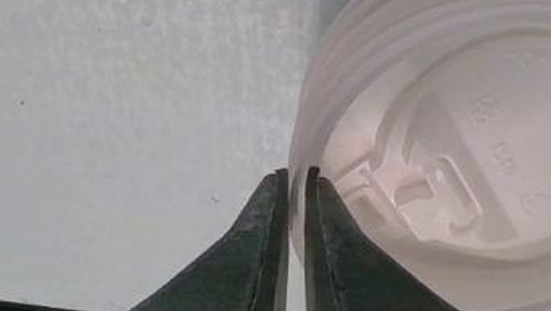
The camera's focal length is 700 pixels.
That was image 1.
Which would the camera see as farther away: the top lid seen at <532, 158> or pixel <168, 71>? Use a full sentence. Measured from the camera, the farther of the top lid seen at <532, 158> and pixel <168, 71> is pixel <168, 71>.
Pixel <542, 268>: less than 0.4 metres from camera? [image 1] yes
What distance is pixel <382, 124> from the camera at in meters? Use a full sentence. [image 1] The estimated depth of pixel <382, 124> from the camera is 0.160 metres.
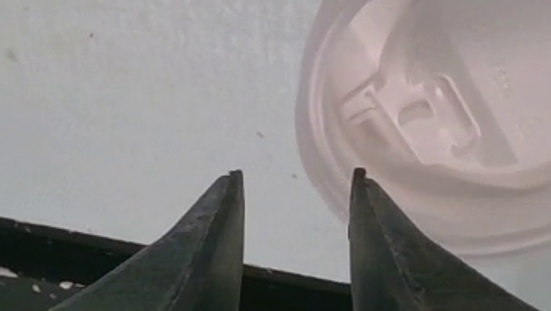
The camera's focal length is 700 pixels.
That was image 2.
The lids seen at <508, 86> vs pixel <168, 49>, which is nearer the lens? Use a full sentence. Between the lids seen at <508, 86> and pixel <168, 49>, the one more in the foreground is the lids seen at <508, 86>.
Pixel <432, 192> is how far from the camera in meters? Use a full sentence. Relative to the camera, pixel <432, 192> sits at a depth of 0.189 metres.
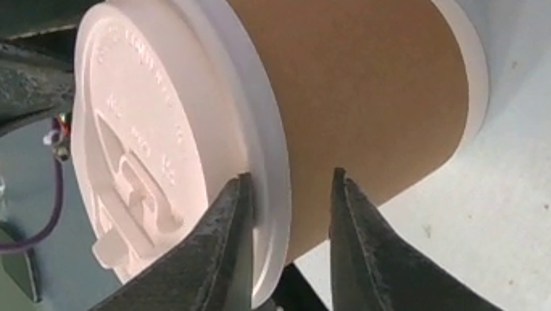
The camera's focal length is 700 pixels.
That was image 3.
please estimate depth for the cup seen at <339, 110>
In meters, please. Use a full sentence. The camera is separated from the cup seen at <339, 110> by 0.165 metres.
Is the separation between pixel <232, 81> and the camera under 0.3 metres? yes
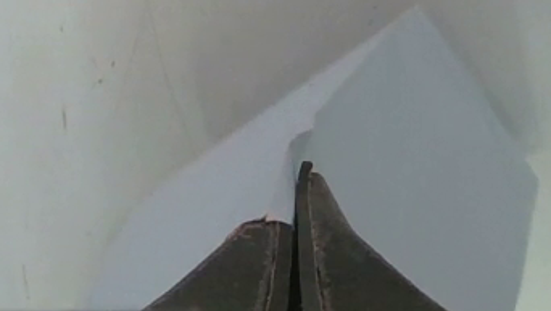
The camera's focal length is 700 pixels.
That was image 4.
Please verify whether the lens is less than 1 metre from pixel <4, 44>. yes
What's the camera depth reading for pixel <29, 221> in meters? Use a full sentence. Relative to the camera, pixel <29, 221> sits at a depth of 0.609 metres.
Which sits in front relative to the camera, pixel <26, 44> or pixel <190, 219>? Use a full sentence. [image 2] Of pixel <26, 44> and pixel <190, 219>, the lower depth value goes to pixel <190, 219>.
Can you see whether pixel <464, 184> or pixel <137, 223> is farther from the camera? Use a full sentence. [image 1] Between pixel <464, 184> and pixel <137, 223>, the greater distance from the camera belongs to pixel <137, 223>.
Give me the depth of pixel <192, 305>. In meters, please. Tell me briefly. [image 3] The z-distance from the camera to pixel <192, 305> is 0.082 metres.
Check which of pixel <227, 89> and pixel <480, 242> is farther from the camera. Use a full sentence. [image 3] Seen from the camera, of pixel <227, 89> and pixel <480, 242> the further one is pixel <480, 242>.
